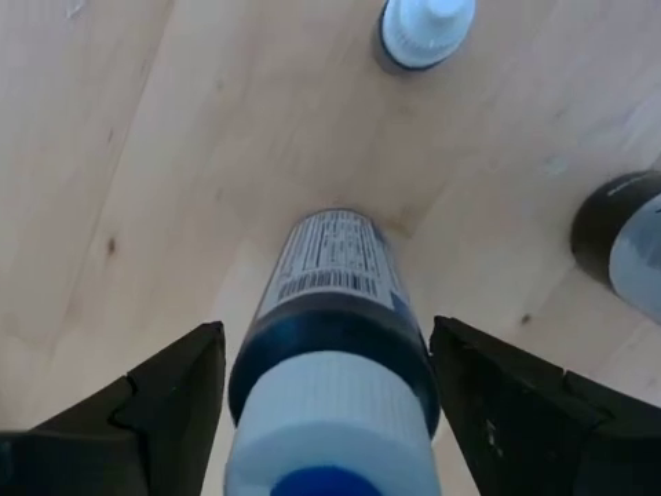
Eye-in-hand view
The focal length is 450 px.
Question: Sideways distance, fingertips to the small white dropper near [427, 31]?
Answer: Right 1.7 cm

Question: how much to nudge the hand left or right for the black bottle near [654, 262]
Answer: Right 7.0 cm

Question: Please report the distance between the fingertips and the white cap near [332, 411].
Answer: 5.3 cm

